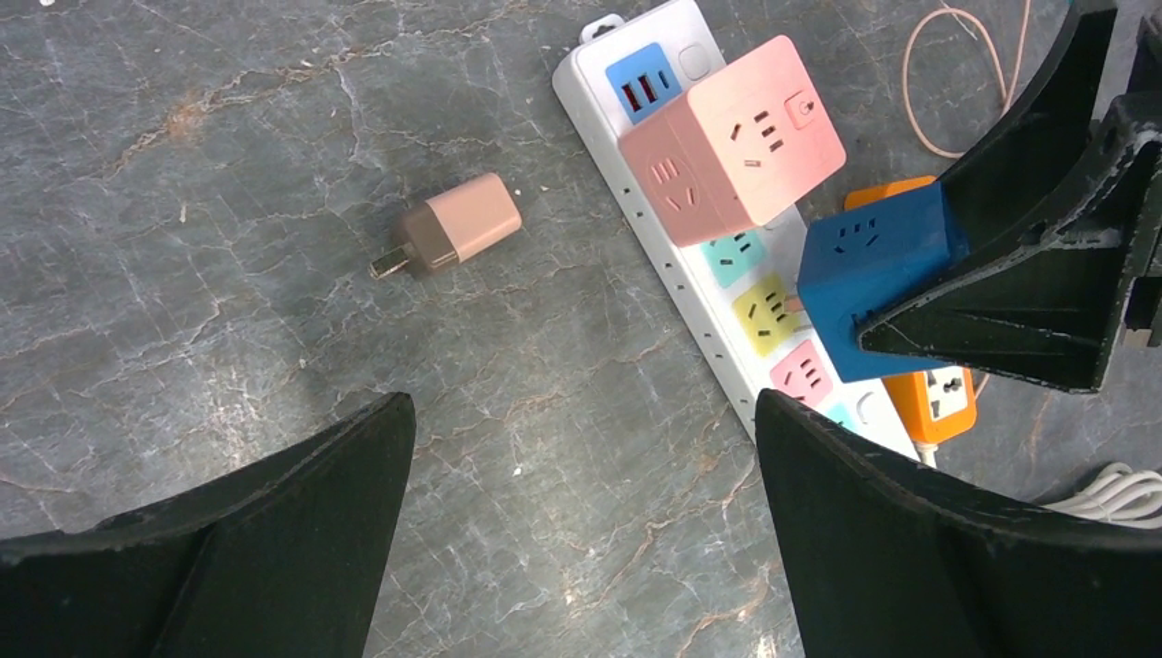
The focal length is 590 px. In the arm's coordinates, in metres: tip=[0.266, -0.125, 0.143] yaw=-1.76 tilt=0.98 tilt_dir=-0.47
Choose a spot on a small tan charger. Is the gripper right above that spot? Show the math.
Small tan charger: at (466, 218)
Spot straight below the gripper: (472, 383)
Offset right in the picture ≈ -0.012 m
Offset up in the picture ≈ 0.066 m
Picture right, in the arm's axes = (cos(yaw), sin(yaw)) = (cos(-1.76), sin(-1.76)) = (-0.188, -0.982)
Picture up, in the arm's axes = (-sin(yaw), cos(yaw)) = (0.982, -0.188)
Move = offset right * picture right + offset up * picture up = -0.012 * (-0.188, -0.982) + 0.066 * (0.982, -0.188) = (0.067, -0.001) m
Target = tip + move = (0.266, -0.125) + (0.067, -0.001) = (0.333, -0.126) m
Distance to move = sqrt(0.067^2 + (-0.001)^2) = 0.067 m
Lined up (within 0.02 m)? 0.067 >= 0.02, so no
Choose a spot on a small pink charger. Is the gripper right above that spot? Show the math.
Small pink charger: at (732, 151)
Spot straight below the gripper: (472, 383)
Offset right in the picture ≈ 0.079 m
Offset up in the picture ≈ 0.088 m
Picture right, in the arm's axes = (cos(yaw), sin(yaw)) = (cos(-1.76), sin(-1.76)) = (-0.188, -0.982)
Picture up, in the arm's axes = (-sin(yaw), cos(yaw)) = (0.982, -0.188)
Move = offset right * picture right + offset up * picture up = 0.079 * (-0.188, -0.982) + 0.088 * (0.982, -0.188) = (0.072, -0.094) m
Target = tip + move = (0.266, -0.125) + (0.072, -0.094) = (0.338, -0.219) m
Distance to move = sqrt(0.072^2 + (-0.094)^2) = 0.118 m
Lined up (within 0.02 m)? 0.118 >= 0.02, so no
